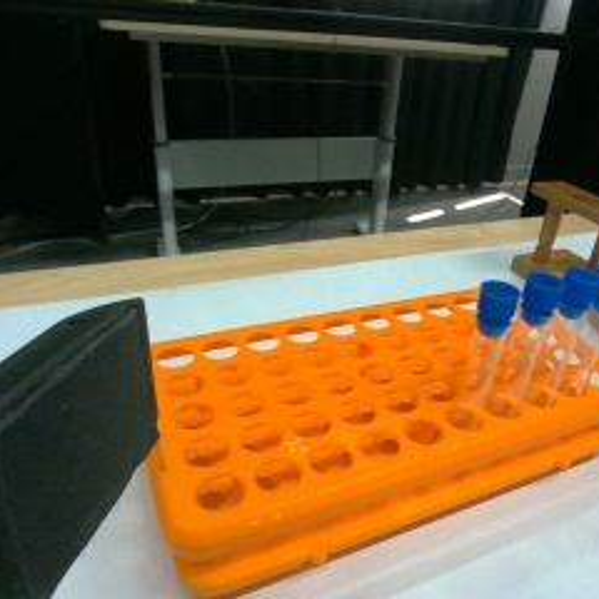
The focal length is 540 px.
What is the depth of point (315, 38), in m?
1.303
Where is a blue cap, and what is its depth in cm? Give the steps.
Location: (497, 300)
Opposite edges: (497, 280), (497, 335)
Size in pixels = 335 - 280 = 55 px
Real size ≈ 2.3 cm
Depth = focal length × real size / size in pixels = 540 × 2.3 / 55 = 22.6 cm
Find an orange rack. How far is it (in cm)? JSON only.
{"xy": [325, 448], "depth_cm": 22.7}
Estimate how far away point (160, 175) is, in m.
1.634
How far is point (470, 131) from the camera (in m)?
2.623
